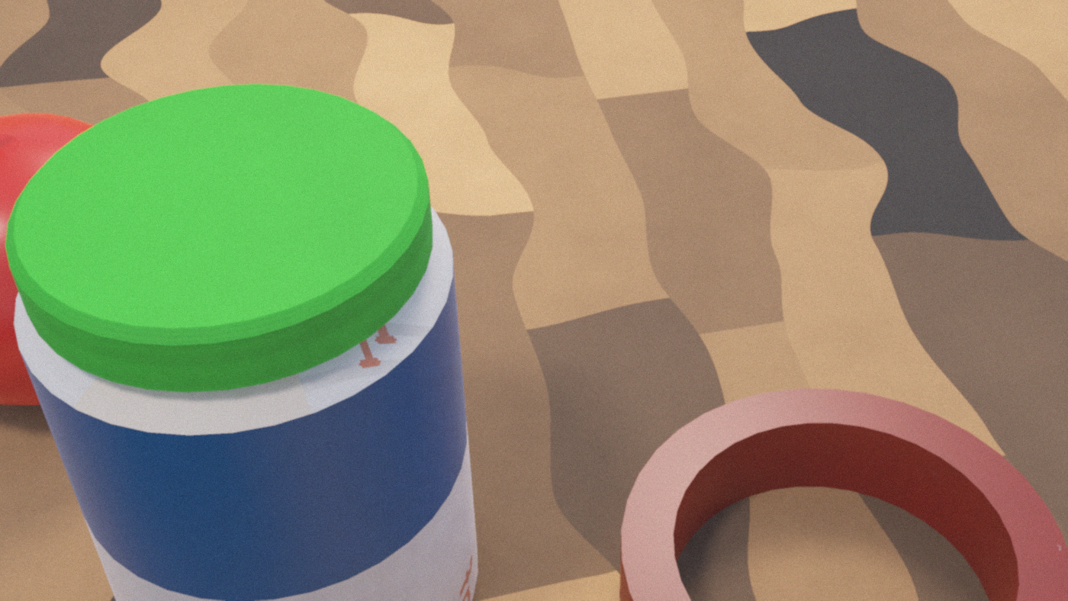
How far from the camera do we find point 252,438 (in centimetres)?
23.4

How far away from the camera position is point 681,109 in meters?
0.478

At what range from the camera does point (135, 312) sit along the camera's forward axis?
0.739ft

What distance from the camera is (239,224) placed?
0.794 ft

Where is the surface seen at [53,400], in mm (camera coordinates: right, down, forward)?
(-86, 18, 242)

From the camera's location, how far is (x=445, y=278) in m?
0.259

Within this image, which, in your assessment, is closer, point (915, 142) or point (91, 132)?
point (91, 132)

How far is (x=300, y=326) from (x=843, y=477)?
0.171 metres

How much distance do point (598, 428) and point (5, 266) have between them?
0.511ft

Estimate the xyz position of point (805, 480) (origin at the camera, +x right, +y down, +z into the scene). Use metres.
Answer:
(0.070, 0.046, 0.346)

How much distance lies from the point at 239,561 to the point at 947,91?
32.9cm

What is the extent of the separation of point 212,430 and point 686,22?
338 mm

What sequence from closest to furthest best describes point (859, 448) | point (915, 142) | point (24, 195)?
1. point (24, 195)
2. point (859, 448)
3. point (915, 142)

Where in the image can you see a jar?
(251,350)

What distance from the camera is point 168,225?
24.2 centimetres

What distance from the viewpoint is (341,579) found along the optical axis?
266mm

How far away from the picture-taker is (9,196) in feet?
1.087

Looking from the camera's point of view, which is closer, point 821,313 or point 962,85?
point 821,313
